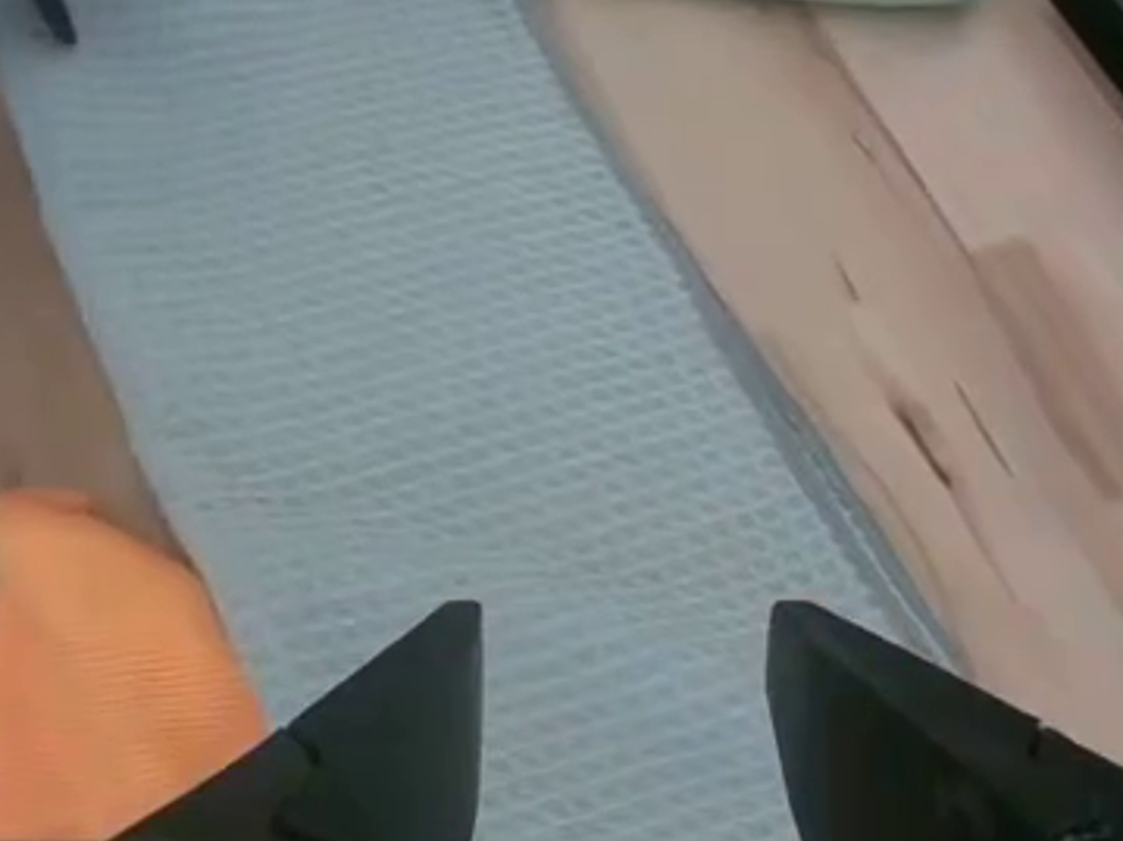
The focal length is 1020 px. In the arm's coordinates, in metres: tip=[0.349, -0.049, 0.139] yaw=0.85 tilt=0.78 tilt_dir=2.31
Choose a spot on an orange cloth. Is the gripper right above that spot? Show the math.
Orange cloth: at (111, 720)
Where the gripper would land: (508, 790)
Gap right in the image ≈ -0.097 m
Gap up in the image ≈ 0.016 m
Image right, in the arm's axes = (cos(yaw), sin(yaw)) = (cos(0.85), sin(0.85)) = (0.660, 0.751)
Image up, in the arm's axes = (-sin(yaw), cos(yaw)) = (-0.751, 0.660)
Move = gap right * image right + gap up * image up = -0.097 * (0.660, 0.751) + 0.016 * (-0.751, 0.660) = (-0.076, -0.062) m
Target = tip + move = (0.349, -0.049) + (-0.076, -0.062) = (0.273, -0.111) m
Length of the move = sqrt((-0.076)^2 + (-0.062)^2) = 0.098 m
Lined up (within 0.02 m)? 0.098 >= 0.02, so no
